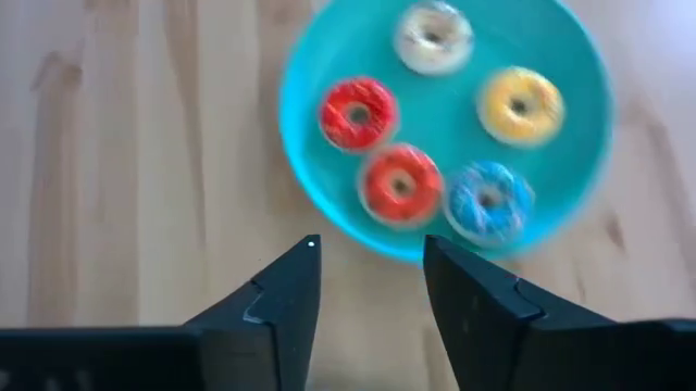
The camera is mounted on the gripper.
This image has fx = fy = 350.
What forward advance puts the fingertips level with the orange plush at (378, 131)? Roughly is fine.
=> I can't see the orange plush here.
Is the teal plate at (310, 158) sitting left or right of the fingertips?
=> left
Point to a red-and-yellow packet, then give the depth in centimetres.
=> I can't find the red-and-yellow packet in this picture.
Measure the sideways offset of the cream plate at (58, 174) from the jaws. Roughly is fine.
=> There isn't a cream plate in this view.
